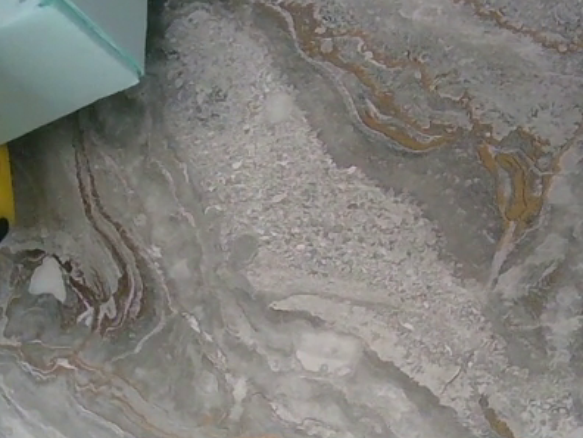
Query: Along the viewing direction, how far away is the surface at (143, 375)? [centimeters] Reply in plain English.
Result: The estimated depth of the surface at (143, 375) from the camera is 23.2 cm.
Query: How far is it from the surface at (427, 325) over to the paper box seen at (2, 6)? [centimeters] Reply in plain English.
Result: The Euclidean distance from the surface at (427, 325) to the paper box seen at (2, 6) measures 16.8 cm.
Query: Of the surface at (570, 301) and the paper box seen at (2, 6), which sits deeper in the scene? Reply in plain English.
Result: Of the two, the surface at (570, 301) and the paper box seen at (2, 6), the farther is the paper box seen at (2, 6).
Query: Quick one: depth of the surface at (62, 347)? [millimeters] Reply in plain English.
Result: The estimated depth of the surface at (62, 347) from the camera is 252 mm.
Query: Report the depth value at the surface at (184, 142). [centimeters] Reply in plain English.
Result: The estimated depth of the surface at (184, 142) from the camera is 23.9 cm.
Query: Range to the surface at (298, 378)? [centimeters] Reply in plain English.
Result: In this image, the depth of the surface at (298, 378) is roughly 20.3 cm.
